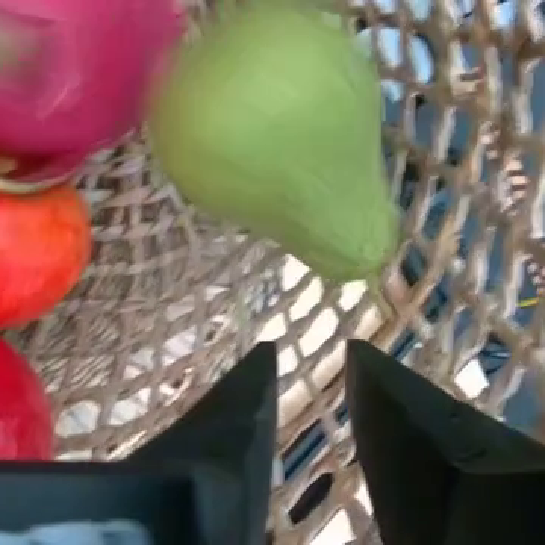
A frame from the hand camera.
Q: From the camera's view, can you rule out the pink dragon fruit at 3,61 being to the right of the green pear at 276,137?
A: Yes
Q: If I tell you to grab whichever is farther right in the image, which do you take, the pink dragon fruit at 3,61 or the green pear at 276,137?
A: The green pear
